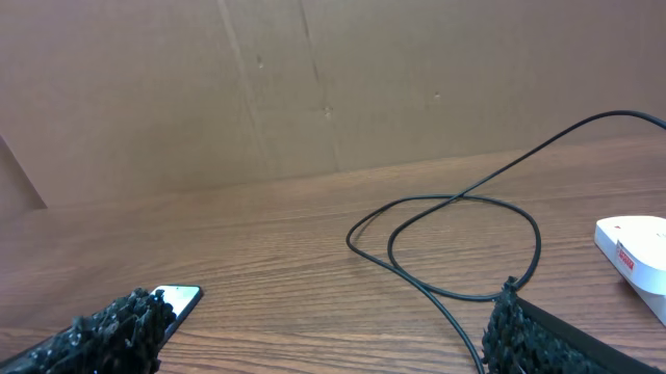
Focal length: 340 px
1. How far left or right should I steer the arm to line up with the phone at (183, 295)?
left by 17.9 cm
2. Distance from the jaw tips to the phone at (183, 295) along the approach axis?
24.2 cm
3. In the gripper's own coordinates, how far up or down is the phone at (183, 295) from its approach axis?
down by 21.9 cm
